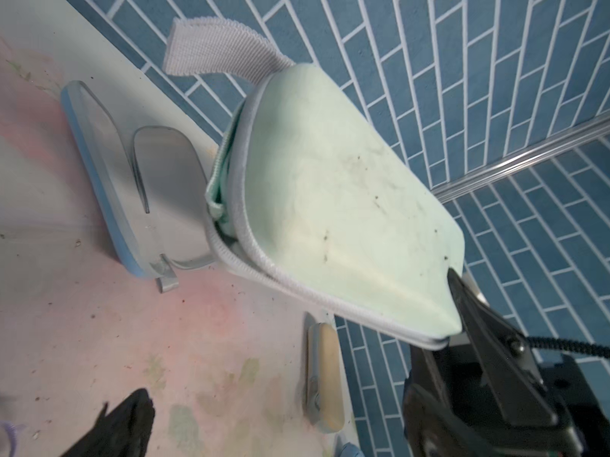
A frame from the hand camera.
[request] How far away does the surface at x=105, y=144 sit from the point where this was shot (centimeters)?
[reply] I'd estimate 26.2 cm.
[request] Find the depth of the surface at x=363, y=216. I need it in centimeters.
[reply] The surface at x=363, y=216 sits about 11.9 cm away.
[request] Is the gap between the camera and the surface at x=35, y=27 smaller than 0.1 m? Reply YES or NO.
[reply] NO
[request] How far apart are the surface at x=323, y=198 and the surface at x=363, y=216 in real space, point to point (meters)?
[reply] They're about 0.026 m apart.
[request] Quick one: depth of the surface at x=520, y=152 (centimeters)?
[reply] Somewhere near 68.7 cm.
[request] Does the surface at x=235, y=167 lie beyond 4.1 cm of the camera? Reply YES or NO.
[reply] YES
